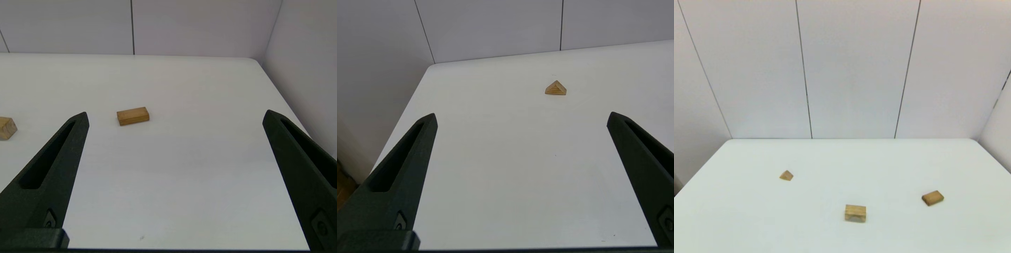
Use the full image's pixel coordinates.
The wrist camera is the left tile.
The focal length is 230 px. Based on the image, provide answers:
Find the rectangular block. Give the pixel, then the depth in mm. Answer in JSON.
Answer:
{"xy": [133, 116], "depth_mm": 443}

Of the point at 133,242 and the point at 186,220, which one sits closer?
the point at 133,242

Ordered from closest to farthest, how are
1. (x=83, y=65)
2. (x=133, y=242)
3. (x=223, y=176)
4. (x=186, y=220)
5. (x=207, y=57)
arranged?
(x=133, y=242)
(x=186, y=220)
(x=223, y=176)
(x=83, y=65)
(x=207, y=57)

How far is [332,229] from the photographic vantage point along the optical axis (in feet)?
0.264

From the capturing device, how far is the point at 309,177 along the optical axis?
0.301ft

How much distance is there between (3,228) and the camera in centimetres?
5.5

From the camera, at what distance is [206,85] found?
1.920 feet

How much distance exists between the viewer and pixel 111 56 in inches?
26.57

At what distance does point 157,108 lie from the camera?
495 millimetres

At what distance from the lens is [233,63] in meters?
0.704

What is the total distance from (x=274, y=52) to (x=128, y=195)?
1.886 feet

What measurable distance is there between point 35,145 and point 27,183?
35.8 centimetres

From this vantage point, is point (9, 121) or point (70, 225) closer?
point (70, 225)

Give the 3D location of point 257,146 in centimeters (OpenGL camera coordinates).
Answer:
(16.3, -3.6, -44.1)

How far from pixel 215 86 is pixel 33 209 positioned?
55.9 centimetres

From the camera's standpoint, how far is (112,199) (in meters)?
0.316

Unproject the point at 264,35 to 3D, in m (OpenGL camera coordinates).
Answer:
(0.274, 0.259, -0.676)

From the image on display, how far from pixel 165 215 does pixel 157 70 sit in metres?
0.422
